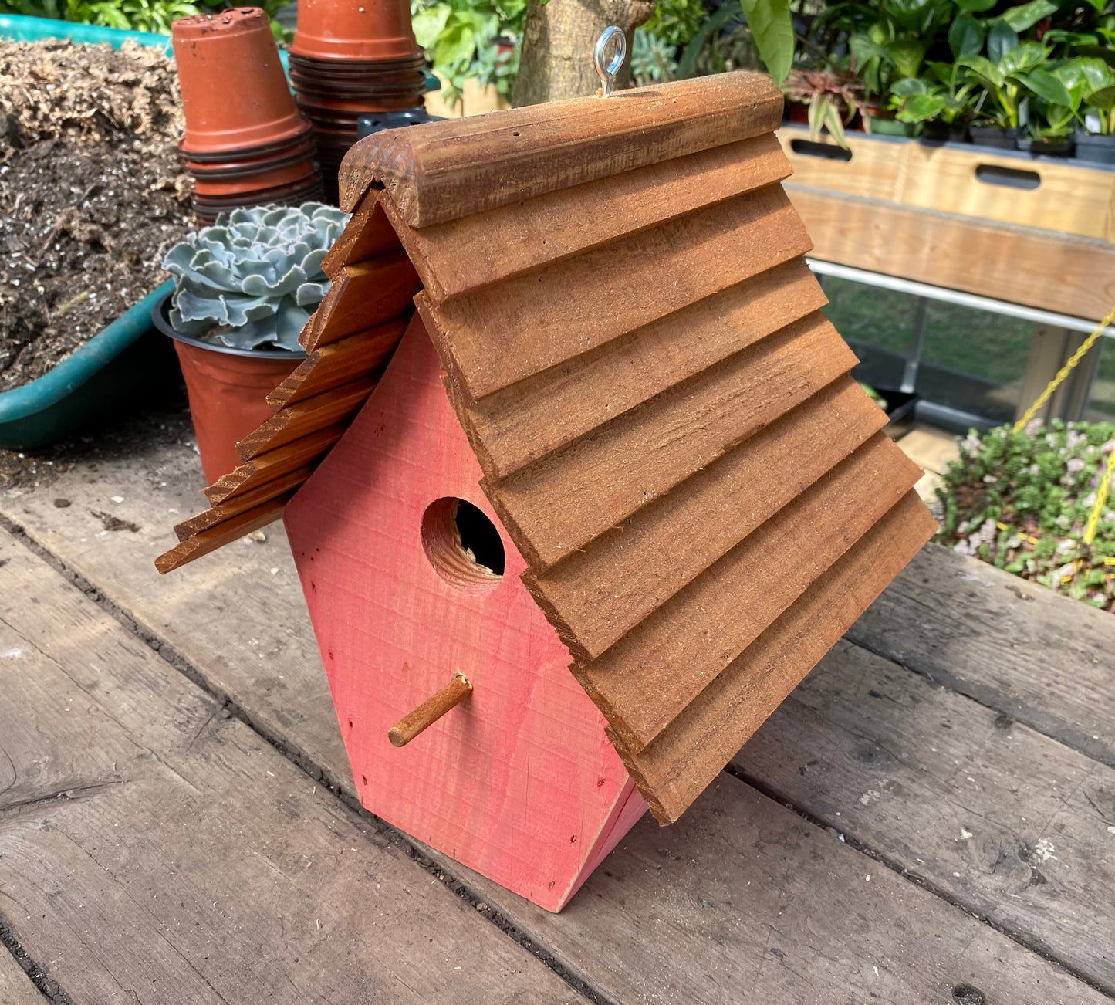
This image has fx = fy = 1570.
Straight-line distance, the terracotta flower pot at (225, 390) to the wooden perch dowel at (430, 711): 26.5 cm.
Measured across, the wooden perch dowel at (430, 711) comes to 0.7 cm.
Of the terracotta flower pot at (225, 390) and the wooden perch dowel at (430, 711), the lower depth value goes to the wooden perch dowel.
